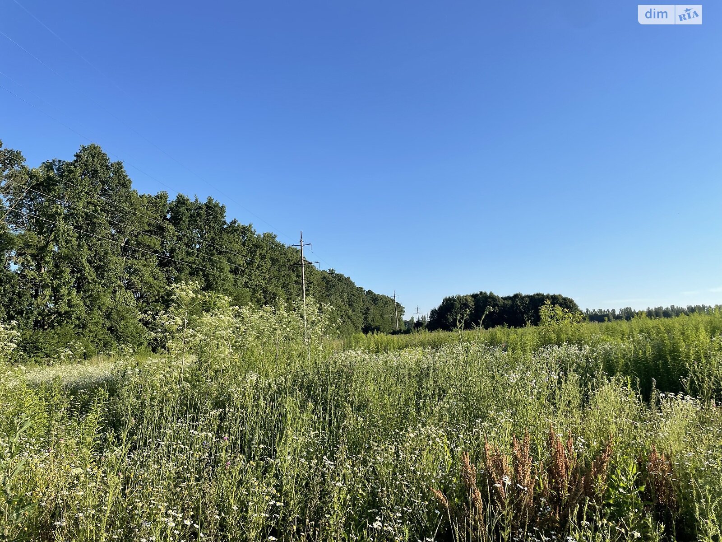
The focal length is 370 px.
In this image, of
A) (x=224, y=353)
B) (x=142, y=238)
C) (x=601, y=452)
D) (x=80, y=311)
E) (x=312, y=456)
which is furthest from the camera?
(x=142, y=238)

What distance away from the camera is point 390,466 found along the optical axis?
274cm

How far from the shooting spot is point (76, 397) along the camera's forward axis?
5773mm

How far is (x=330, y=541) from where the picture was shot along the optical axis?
6.04 ft

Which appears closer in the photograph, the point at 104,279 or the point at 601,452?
the point at 601,452

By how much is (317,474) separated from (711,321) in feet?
35.3

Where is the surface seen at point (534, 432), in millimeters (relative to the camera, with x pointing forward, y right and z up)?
(3193, 1520, -1409)

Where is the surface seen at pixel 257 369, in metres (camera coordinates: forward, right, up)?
(6.27, -1.78, -1.69)

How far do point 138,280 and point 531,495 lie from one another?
20570 millimetres

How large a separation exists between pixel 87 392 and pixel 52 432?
3.09 meters

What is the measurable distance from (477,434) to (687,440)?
5.23 ft

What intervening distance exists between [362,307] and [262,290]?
82.6 ft

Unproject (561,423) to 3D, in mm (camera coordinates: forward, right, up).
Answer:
(3533, 1934, -1472)

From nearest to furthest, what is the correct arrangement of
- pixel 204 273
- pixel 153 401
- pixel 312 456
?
1. pixel 312 456
2. pixel 153 401
3. pixel 204 273

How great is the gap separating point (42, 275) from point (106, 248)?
2.75m

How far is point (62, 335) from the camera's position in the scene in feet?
46.5

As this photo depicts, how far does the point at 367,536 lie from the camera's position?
205 centimetres

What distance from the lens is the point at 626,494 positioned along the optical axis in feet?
6.44

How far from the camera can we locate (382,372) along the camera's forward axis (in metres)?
5.86

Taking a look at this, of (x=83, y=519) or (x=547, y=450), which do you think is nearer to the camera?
(x=83, y=519)

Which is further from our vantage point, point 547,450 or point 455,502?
point 547,450

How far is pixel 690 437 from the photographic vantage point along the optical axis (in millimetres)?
3121

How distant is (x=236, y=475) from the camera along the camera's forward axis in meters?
2.45
